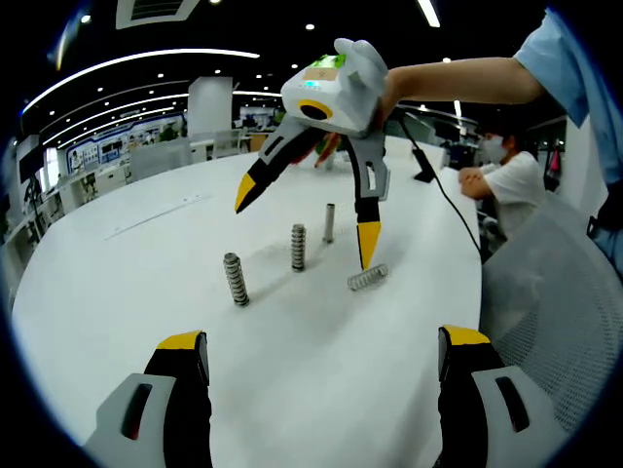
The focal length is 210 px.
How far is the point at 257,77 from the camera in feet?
14.45

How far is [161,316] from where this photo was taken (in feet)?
0.52

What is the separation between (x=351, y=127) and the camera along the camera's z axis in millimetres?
155

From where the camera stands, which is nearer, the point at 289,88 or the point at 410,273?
the point at 289,88

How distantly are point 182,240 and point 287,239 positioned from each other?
178 mm

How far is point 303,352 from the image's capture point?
0.510ft

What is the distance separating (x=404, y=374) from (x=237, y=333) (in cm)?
15.1

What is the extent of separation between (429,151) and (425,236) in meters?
1.18

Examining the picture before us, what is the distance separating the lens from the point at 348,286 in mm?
230

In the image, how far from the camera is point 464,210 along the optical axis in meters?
0.52

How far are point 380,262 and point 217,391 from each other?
0.793 ft

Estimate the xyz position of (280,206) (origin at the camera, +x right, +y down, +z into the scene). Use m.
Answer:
(-0.082, -0.065, 0.421)

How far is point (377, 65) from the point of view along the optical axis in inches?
4.47

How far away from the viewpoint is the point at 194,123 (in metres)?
3.73

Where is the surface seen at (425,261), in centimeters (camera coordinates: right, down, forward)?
(15.6, 3.6, 27.8)

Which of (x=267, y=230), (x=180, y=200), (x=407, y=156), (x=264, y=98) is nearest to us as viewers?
(x=267, y=230)

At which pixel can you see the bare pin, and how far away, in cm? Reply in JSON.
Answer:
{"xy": [329, 221], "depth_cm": 29.3}

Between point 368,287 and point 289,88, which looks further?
point 368,287
